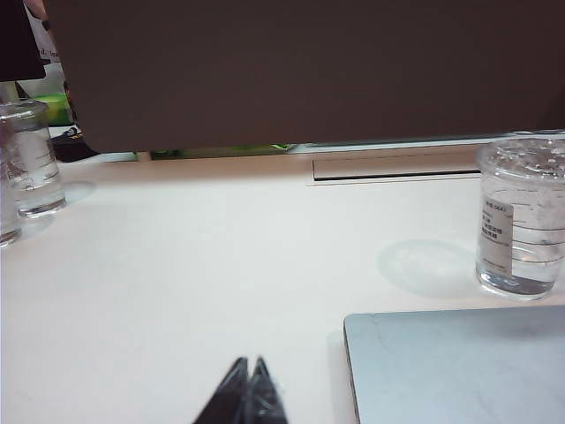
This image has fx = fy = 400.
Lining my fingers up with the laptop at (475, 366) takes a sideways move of 13 centimeters to the right.
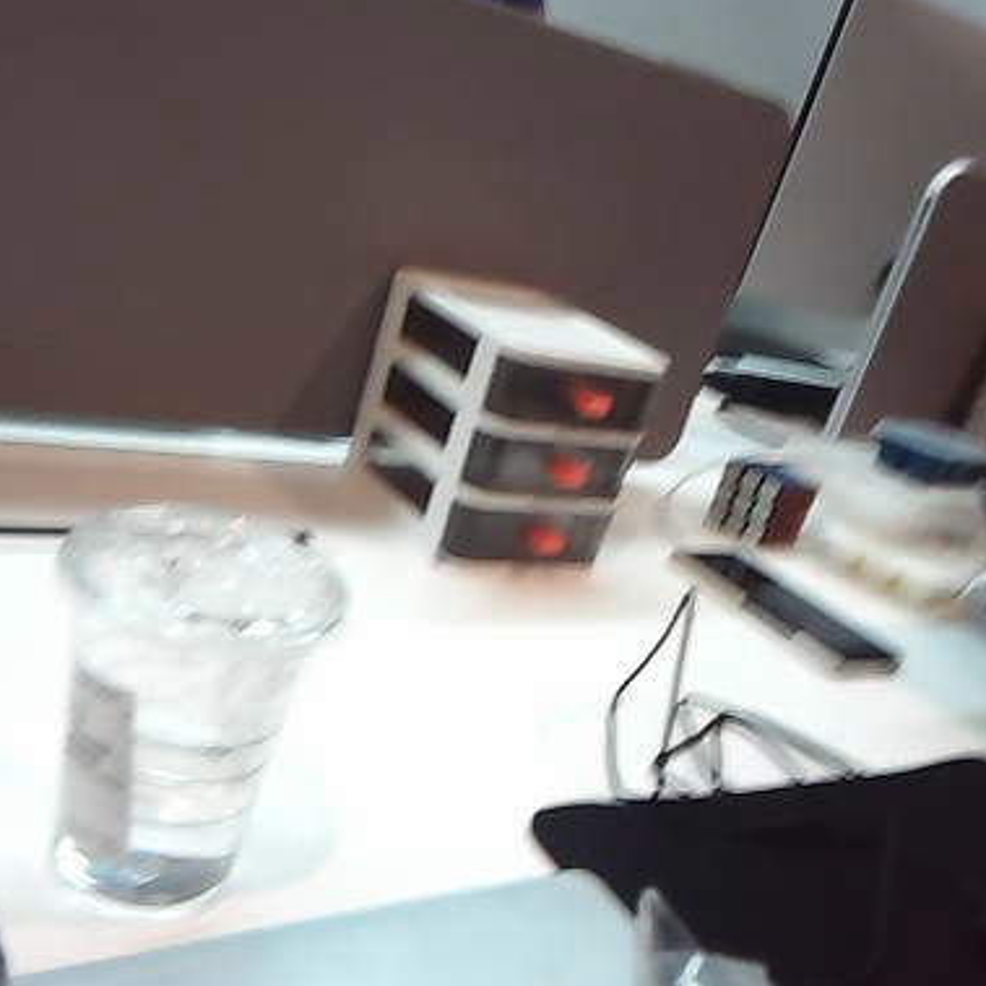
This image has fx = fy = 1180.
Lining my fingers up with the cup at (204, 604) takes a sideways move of 6 centimeters to the left.
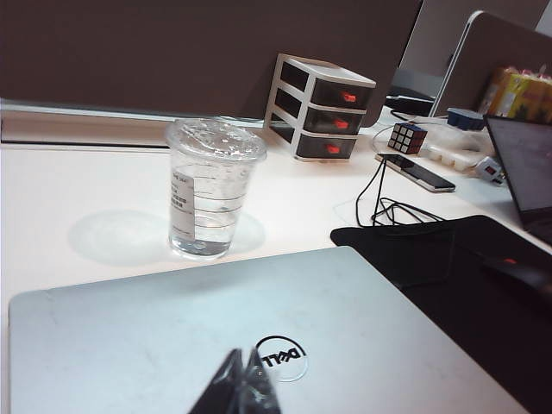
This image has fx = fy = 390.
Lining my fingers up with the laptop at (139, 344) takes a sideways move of 9 centimeters to the left.
